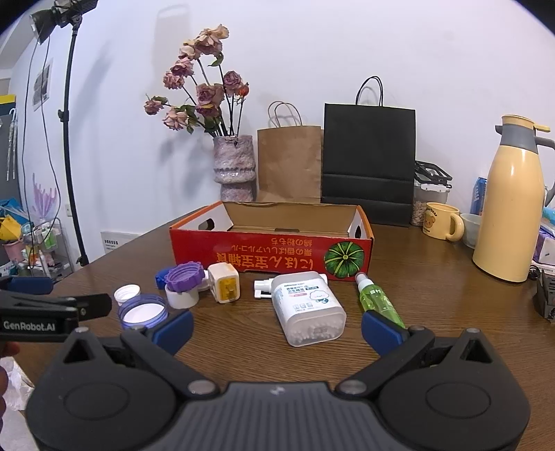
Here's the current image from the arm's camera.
Camera-to-surface at x=485, y=208 range?
(A) 7.5 cm
(B) 13.0 cm
(C) 22.5 cm
(D) 39.1 cm
(D)
How far is the surface at x=276, y=268 from the surface at x=284, y=310?
(A) 6.9 cm
(B) 14.7 cm
(C) 31.5 cm
(B)
Please determine whether the surface at x=469, y=356 is closer to the camera than the surface at x=284, y=310.
(A) Yes
(B) No
(A)
What depth would a depth sensor at the camera report for the surface at x=365, y=282?
(A) 21.3 cm
(B) 33.8 cm
(C) 13.4 cm
(B)
